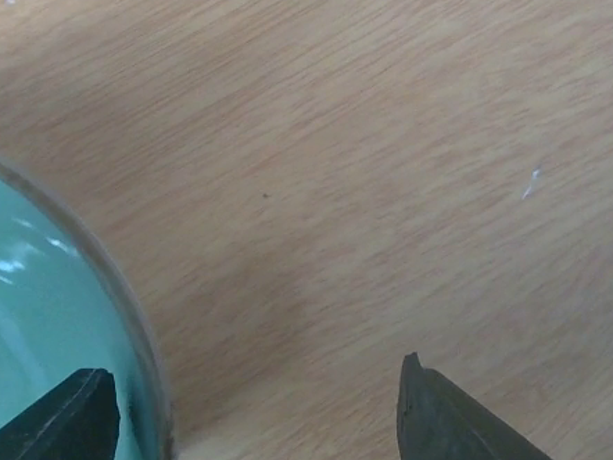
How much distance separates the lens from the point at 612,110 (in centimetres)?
16.4

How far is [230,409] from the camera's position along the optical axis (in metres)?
0.146

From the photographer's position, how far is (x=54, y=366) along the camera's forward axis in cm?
13.6

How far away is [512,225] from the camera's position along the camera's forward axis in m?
0.157

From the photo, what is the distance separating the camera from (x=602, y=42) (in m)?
0.166

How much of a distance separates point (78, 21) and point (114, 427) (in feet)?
0.396

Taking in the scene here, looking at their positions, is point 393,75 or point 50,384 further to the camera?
point 393,75

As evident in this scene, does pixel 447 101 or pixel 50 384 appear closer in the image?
pixel 50 384

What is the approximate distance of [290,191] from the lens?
0.154 m

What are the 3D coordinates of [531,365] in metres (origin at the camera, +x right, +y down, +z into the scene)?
(0.060, 0.036, 0.153)

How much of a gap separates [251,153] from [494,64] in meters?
0.076

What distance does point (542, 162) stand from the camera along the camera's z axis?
0.160m

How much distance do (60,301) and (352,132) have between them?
92 millimetres

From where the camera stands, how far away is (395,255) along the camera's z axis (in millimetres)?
154

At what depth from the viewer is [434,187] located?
0.157m

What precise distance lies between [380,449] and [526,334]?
0.050 meters

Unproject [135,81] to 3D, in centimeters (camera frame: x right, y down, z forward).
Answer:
(-5.0, -4.4, 15.5)

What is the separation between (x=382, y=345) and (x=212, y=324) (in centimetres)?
4.6

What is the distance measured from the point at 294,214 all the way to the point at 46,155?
0.241 feet

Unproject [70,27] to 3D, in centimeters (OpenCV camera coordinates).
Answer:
(-7.1, -6.1, 15.5)
